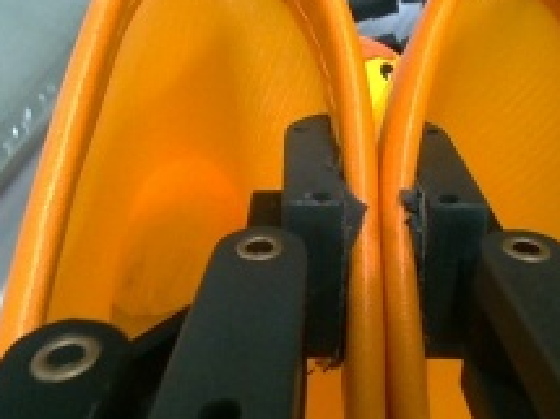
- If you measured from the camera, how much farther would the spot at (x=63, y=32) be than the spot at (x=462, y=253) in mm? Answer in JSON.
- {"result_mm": 327}
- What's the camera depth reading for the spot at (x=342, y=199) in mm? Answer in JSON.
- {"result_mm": 86}
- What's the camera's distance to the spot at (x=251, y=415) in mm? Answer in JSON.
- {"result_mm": 52}
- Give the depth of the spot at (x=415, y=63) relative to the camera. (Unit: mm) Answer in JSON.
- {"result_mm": 104}
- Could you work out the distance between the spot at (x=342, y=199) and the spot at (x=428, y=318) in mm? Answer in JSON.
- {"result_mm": 23}
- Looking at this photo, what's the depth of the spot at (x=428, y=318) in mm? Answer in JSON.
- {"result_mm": 88}
